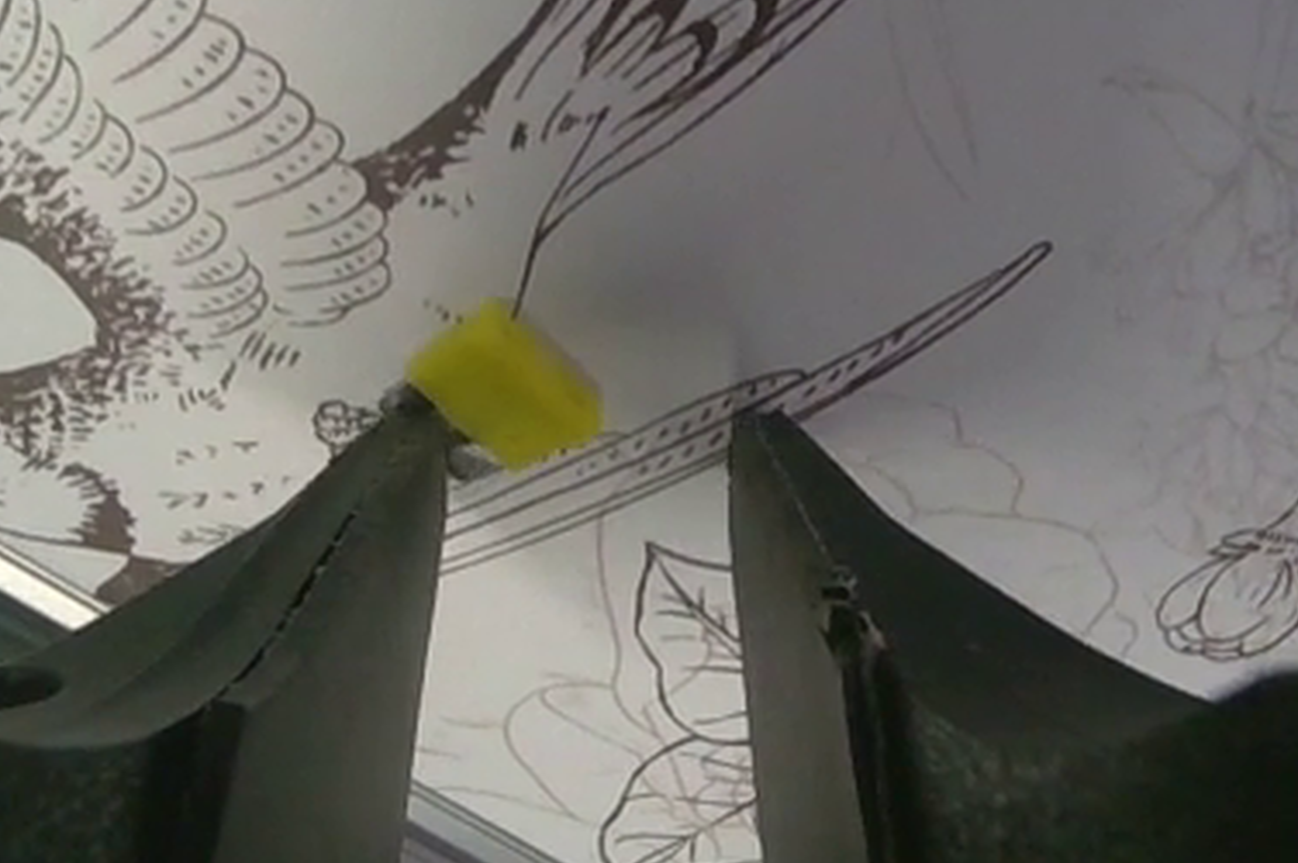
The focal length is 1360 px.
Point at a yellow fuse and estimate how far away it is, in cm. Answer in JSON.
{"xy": [502, 381], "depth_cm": 14.2}
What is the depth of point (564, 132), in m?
0.13
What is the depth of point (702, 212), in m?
0.14
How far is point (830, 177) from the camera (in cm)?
13.5
